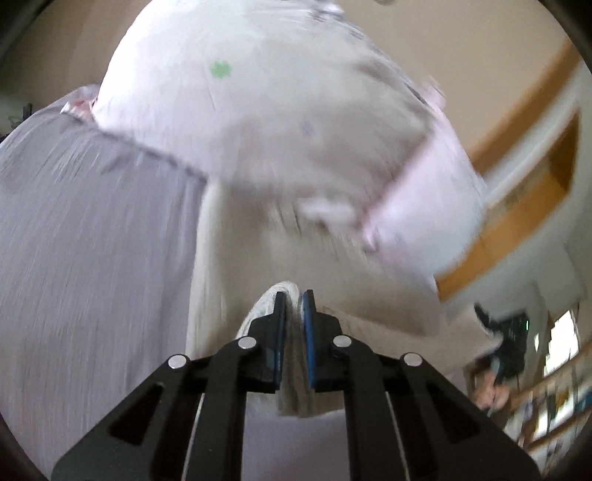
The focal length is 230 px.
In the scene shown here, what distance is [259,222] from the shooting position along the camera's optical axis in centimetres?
31.1

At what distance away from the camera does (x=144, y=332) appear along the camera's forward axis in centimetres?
13.9

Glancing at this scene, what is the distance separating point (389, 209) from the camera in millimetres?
482

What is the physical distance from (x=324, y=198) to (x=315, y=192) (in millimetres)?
24

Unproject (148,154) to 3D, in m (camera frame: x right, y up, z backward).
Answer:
(-0.193, 0.114, -0.241)

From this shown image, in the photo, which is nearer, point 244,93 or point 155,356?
point 155,356

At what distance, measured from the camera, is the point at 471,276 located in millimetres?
1524

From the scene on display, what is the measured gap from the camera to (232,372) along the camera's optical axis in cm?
6.2

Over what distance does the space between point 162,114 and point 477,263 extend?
7.107ft

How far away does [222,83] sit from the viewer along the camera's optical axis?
21.2cm

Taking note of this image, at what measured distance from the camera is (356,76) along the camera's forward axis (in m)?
0.250

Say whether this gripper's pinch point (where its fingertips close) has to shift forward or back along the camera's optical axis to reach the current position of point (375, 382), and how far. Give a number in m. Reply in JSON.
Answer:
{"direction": "back", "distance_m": 0.074}

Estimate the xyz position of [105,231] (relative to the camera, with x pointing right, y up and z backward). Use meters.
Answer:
(-0.172, 0.009, -0.155)

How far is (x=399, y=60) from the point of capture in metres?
0.339

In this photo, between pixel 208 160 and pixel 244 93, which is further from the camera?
pixel 208 160

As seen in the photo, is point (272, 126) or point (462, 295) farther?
point (462, 295)

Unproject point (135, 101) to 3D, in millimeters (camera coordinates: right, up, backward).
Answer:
(-203, 178, -197)

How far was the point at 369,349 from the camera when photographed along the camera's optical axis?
7.2cm

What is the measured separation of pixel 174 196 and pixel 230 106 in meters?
0.127

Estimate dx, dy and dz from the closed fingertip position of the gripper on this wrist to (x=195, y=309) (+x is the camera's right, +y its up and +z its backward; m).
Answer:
(-0.086, -0.025, -0.049)

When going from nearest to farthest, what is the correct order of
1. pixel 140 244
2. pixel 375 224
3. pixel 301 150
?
pixel 140 244
pixel 301 150
pixel 375 224

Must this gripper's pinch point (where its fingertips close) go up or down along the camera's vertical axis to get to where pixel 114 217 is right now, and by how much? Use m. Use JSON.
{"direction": "up", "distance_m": 0.057}

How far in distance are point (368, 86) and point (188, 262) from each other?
0.328 meters

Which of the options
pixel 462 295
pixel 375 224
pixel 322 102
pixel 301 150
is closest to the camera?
pixel 322 102

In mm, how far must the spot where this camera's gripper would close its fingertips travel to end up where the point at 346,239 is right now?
331

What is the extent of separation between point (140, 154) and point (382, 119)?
0.354 meters

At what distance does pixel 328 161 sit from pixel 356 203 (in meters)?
0.118
